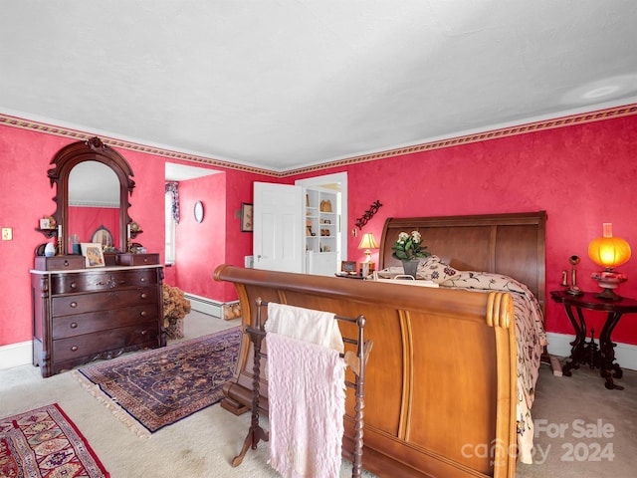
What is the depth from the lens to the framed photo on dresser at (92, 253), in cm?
351.0
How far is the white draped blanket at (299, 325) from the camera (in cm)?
146.4
